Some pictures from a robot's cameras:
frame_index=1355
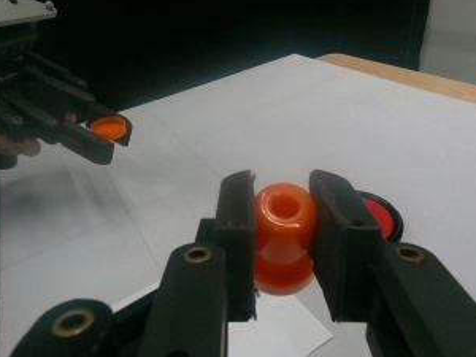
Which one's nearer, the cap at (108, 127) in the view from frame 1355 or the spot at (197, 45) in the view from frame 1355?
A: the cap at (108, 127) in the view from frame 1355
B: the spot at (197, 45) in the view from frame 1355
A: the cap at (108, 127) in the view from frame 1355
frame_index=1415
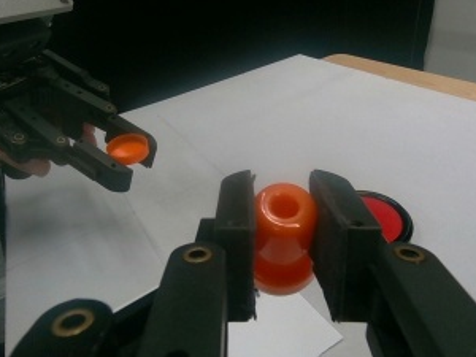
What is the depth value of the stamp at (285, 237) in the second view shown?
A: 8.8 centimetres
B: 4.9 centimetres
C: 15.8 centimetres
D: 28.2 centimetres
A: 8.8 centimetres
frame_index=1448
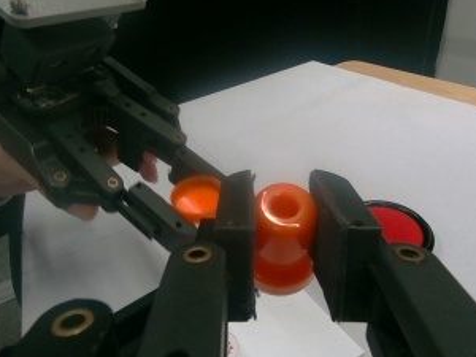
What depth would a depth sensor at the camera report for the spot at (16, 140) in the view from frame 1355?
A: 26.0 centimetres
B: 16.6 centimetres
A: 26.0 centimetres
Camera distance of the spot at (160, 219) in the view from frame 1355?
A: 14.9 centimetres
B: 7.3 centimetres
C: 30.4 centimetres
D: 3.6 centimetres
C: 30.4 centimetres
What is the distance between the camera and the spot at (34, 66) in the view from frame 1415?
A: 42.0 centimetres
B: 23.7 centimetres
B: 23.7 centimetres
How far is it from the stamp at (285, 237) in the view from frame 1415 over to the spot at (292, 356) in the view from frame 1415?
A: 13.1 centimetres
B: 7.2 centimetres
A: 13.1 centimetres
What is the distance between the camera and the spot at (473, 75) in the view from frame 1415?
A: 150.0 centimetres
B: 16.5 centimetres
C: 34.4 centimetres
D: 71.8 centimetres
A: 150.0 centimetres
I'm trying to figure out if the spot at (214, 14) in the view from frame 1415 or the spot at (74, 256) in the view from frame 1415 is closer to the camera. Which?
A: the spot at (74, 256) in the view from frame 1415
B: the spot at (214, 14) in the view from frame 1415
A: the spot at (74, 256) in the view from frame 1415
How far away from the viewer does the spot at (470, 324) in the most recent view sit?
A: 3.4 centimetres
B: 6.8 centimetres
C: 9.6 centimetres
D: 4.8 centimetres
D: 4.8 centimetres
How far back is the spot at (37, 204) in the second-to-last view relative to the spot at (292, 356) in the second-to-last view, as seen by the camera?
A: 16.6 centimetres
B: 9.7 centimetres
A: 16.6 centimetres
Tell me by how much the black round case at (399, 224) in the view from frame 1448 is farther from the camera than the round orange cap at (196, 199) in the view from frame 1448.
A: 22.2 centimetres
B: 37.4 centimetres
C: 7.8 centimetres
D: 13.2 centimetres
C: 7.8 centimetres
